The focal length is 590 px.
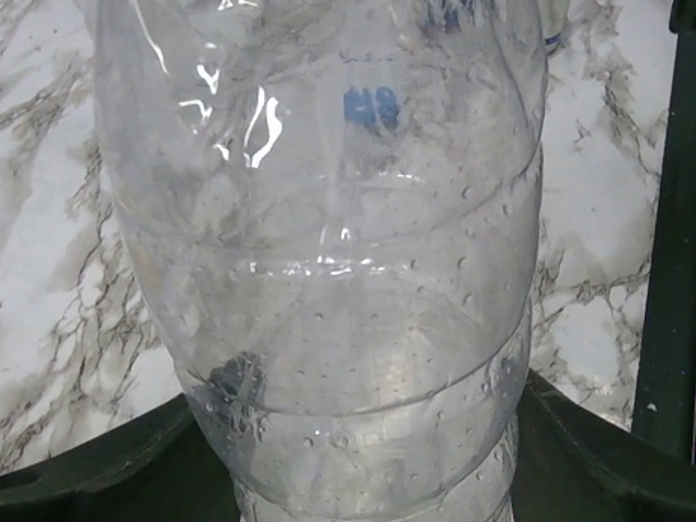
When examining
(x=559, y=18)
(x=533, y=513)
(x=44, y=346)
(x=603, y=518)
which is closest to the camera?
(x=603, y=518)

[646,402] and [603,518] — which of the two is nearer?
[603,518]

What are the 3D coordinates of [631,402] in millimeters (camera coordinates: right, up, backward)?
(155, -77, -305)

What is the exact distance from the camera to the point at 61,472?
8.1 cm

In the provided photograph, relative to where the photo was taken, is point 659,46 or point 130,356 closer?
point 130,356

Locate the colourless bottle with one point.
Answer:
(340, 305)

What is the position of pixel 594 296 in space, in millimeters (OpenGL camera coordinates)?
(150, -21, -347)

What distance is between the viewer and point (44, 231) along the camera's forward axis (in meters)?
0.414

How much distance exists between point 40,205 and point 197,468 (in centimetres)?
37.9

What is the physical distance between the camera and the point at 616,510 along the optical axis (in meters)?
0.062

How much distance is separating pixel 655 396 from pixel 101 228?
1.190 feet

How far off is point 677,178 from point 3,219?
1.536 ft

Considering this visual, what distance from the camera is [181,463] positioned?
0.098 meters

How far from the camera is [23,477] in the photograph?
81 mm

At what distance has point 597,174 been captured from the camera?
406mm

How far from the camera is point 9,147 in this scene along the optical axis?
469 mm

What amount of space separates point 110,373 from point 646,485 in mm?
328

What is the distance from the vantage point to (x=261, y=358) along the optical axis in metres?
0.075
